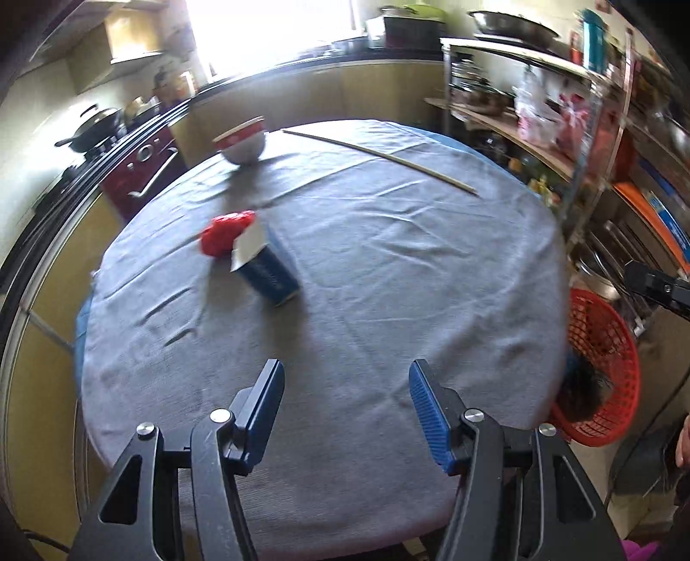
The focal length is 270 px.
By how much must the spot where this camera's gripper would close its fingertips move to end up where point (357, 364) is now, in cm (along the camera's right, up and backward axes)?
(1.2, -2.6, -10.4)

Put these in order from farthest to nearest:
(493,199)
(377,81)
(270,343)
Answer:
(377,81) > (493,199) > (270,343)

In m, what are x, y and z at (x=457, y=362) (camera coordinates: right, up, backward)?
(0.103, -0.060, -0.221)

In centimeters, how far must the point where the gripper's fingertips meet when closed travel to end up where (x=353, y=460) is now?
11.1

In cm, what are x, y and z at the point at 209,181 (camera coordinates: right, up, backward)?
(-31.3, 26.8, -51.5)

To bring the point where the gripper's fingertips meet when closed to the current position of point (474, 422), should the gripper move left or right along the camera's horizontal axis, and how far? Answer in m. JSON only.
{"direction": "right", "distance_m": 0.042}

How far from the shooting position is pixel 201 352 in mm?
259

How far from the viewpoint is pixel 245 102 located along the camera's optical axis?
3.706ft

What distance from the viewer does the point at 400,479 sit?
17.0 centimetres

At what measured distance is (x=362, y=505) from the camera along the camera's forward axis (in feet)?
0.53

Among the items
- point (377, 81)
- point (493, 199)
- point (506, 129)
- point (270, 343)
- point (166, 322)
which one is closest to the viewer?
point (270, 343)

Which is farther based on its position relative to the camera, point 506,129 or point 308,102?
point 308,102

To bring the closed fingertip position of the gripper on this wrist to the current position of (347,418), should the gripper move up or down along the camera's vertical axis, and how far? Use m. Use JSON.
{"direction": "down", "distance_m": 0.067}

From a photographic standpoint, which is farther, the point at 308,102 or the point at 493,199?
the point at 308,102

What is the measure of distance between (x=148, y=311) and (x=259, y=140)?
1.343ft

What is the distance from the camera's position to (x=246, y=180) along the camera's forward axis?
477 mm

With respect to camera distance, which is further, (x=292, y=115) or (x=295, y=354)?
(x=292, y=115)

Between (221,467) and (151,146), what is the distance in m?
1.17

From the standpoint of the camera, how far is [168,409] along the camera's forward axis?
220 mm

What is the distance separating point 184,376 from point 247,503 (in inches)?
5.96

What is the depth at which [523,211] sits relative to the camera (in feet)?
1.06

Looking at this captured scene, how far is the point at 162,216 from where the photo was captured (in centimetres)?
46.2

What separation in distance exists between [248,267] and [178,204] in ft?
1.35

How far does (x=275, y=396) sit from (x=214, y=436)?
0.131 ft

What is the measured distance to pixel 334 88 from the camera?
45.94 inches

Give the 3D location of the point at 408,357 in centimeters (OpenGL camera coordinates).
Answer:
(5.7, -5.5, -23.1)

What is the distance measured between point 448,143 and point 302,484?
641 mm
